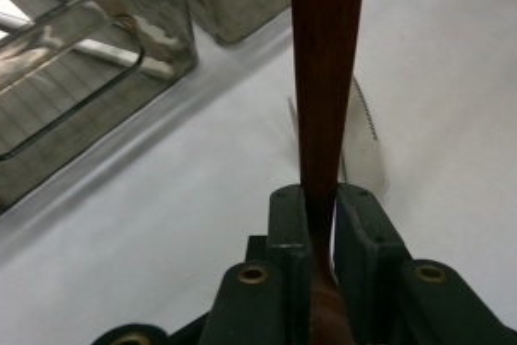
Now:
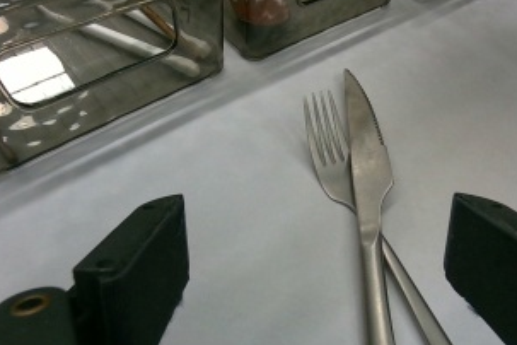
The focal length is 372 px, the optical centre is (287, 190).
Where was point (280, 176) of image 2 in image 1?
[273, 183]
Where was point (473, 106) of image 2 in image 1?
[470, 71]
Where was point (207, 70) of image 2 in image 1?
[182, 69]
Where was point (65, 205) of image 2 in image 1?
[63, 245]
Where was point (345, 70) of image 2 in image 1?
hidden
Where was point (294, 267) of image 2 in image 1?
hidden
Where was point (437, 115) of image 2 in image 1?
[432, 87]
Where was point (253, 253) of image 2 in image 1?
hidden
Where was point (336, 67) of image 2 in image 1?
hidden
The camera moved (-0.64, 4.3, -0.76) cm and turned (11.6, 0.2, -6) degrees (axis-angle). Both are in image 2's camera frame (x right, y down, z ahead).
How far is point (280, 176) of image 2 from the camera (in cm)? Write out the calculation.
Match in image 1: (273, 183)
Lens distortion: small
Without the rotation = (273, 183) rotated by (-11.6, -0.2, 6) degrees = (268, 257)
Shift in y = 257 - 176 = 81 px
Pixels from centre = 257 - 190 = 67 px
Depth = (focal length * move down - pixels from centre * move ahead) / shift = (372 * 4.3 - 67 * (-0.76)) / 81 = (1599.6 - (-50.92)) / 81 = 1650.52 / 81 = 20.4 cm
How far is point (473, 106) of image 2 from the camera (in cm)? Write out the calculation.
Match in image 1: (470, 71)
Lens distortion: small
Without the rotation = (470, 71) rotated by (-11.6, -0.2, 6) degrees = (469, 169)
Shift in y = 169 - 106 = 63 px
Pixels from centre = 169 - 190 = -21 px
Depth = (focal length * move down - pixels from centre * move ahead) / shift = (372 * 4.3 - (-21) * (-0.76)) / 63 = (1599.6 - 15.96) / 63 = 1583.64 / 63 = 25.1 cm
